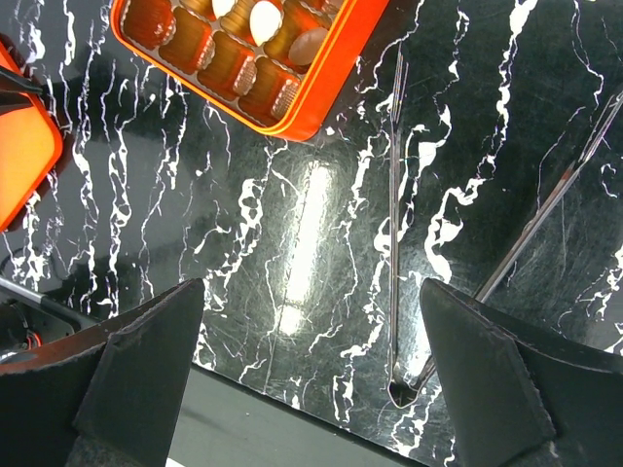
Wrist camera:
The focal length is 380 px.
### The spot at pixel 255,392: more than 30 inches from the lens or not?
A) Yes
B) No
B)

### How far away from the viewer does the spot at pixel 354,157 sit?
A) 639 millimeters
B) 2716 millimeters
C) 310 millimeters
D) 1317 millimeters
C)

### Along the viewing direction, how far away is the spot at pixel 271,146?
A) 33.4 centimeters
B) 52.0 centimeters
A)

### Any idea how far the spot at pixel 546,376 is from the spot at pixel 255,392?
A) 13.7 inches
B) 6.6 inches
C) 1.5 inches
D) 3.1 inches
A)

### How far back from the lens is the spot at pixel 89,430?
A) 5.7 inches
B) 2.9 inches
B)

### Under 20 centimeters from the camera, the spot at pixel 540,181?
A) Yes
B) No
B)

